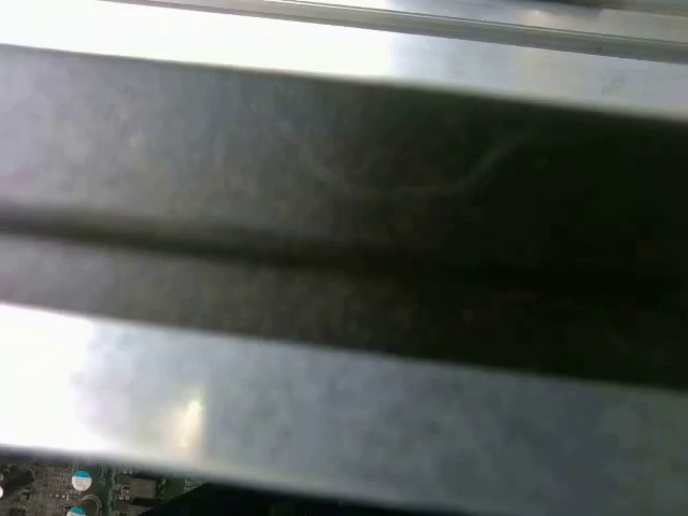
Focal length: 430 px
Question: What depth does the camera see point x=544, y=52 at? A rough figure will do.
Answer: 199mm

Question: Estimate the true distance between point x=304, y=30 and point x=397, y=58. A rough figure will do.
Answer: 46mm

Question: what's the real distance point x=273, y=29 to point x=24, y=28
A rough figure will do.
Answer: 115mm

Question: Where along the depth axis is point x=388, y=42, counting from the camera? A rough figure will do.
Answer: 201mm

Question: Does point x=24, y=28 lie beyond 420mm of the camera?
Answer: no

